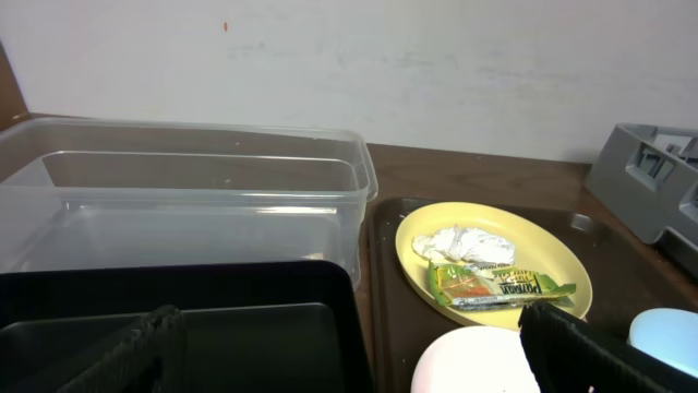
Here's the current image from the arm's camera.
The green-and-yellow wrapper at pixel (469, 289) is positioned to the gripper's right.
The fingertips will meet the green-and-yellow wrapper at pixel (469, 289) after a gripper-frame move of 4.1 inches to the right, 5.4 inches down and 6.8 inches forward.
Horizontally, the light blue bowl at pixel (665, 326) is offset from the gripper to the right.
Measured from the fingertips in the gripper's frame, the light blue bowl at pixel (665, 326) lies 9.5 inches to the right, 5.3 inches down and 5.0 inches forward.
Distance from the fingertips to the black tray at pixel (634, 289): 15.3 inches.
